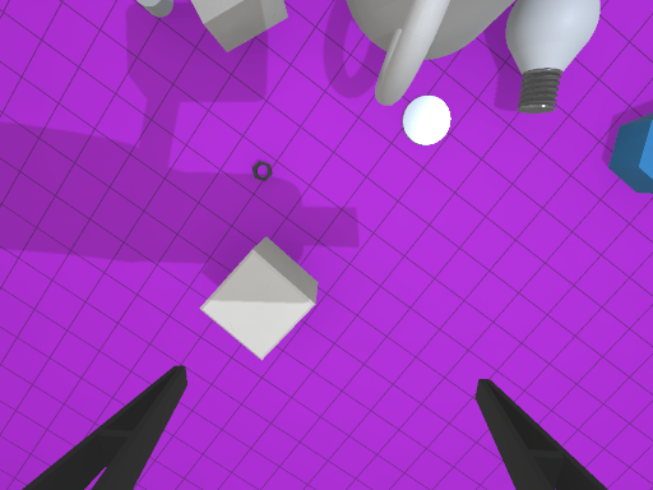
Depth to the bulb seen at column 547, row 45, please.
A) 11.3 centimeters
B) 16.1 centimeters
B) 16.1 centimeters

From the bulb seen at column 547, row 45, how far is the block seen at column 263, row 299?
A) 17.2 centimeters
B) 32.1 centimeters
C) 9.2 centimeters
A) 17.2 centimeters

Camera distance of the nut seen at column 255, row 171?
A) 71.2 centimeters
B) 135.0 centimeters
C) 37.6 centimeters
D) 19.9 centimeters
D) 19.9 centimeters

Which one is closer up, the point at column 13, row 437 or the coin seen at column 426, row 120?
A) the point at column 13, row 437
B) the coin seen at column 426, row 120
B) the coin seen at column 426, row 120

